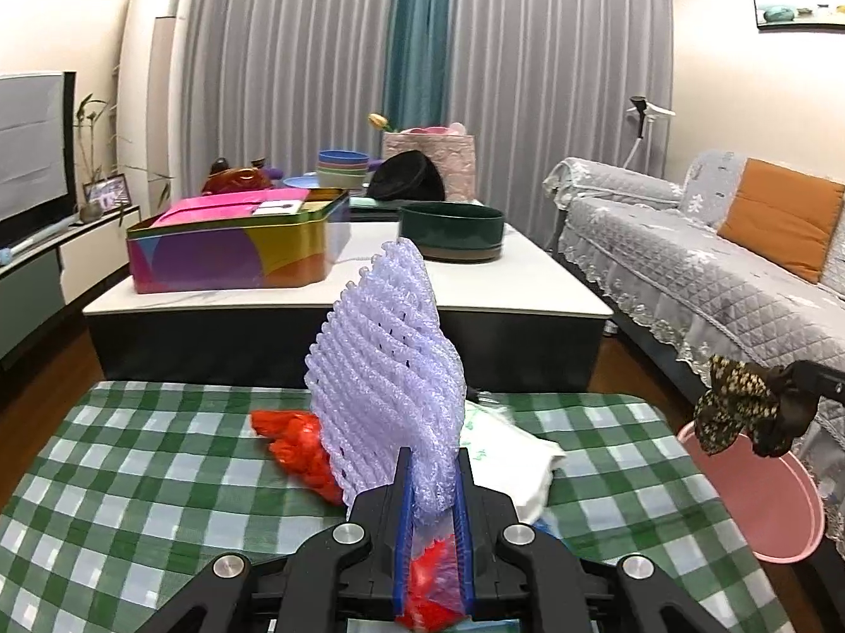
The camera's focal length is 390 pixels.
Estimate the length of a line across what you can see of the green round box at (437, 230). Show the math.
True span: about 13.1 cm
Edge pixels: (399, 229), (502, 234)
Span in the image = sqrt((502 - 399)^2 + (234 - 229)^2) = 103 px
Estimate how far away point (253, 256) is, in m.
0.345
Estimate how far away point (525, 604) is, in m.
0.061
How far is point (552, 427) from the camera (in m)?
0.368
